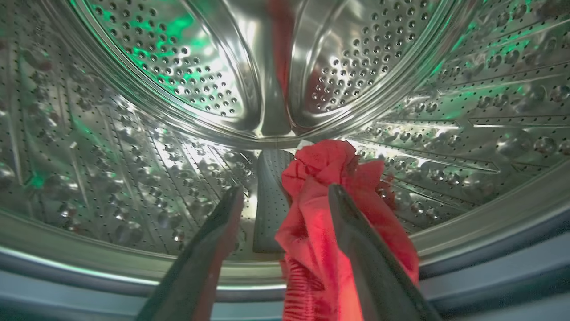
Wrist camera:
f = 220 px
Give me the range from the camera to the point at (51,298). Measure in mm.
Its depth is about 121 millimeters.
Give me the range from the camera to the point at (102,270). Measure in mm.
Its depth is about 134 millimeters.
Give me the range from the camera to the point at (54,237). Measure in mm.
Its depth is about 134 millimeters.
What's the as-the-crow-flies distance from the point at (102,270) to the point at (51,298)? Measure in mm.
approx 29 millimeters
